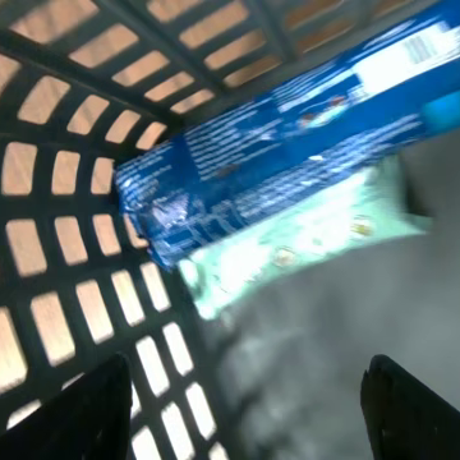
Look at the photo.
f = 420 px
**How much do I need to move up or down, in my own frame, to center the gripper on the blue packet at (413, 84), in metres?**
Moving 0.051 m up aligns it.

**In the photo, does the blue packet at (413, 84) appear to the left of the hand?**
no

**What is the remaining forward travel for the fingers to reach the blue packet at (413, 84), in metres?**
Around 0.107 m to go.

